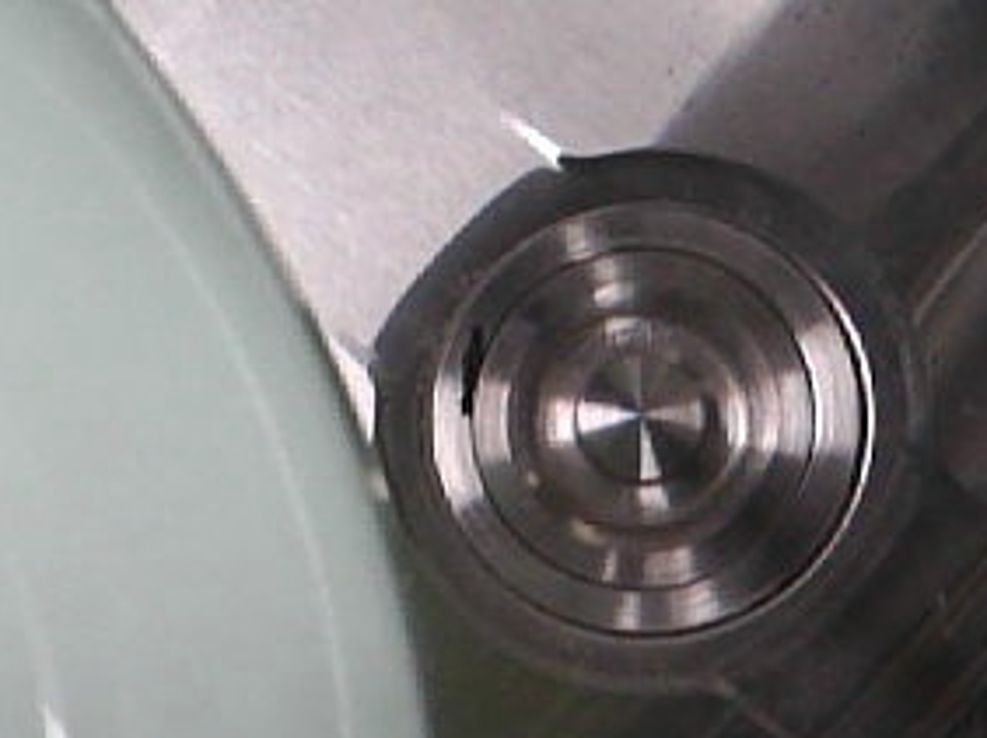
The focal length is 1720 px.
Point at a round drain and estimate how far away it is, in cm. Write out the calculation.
Location: (642, 382)
Endpoints: (462, 595), (831, 226)
Size in the image = sqrt((831 - 462)^2 + (595 - 226)^2) = 522 px
Physical size: about 13.0 cm
Depth = focal length * physical size / size in the image = 1720 * 13.0 / 522 = 42.8 cm
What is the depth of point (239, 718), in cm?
13.7
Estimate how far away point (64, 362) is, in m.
0.139
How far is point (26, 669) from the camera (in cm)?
14.4
